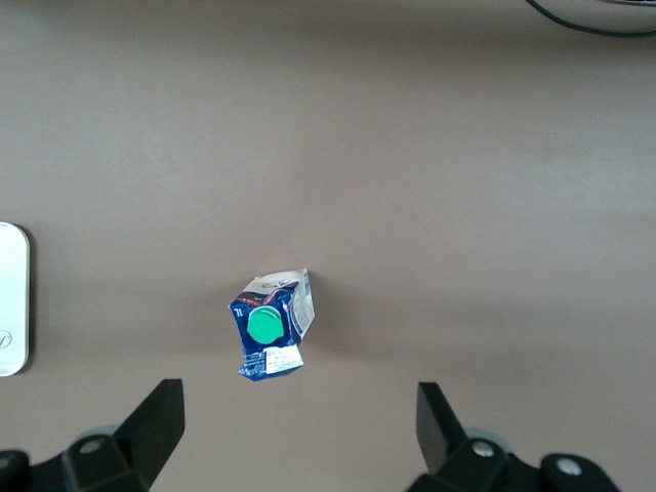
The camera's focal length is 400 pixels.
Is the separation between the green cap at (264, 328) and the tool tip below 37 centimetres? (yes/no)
yes
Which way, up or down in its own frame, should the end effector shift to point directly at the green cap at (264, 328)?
down
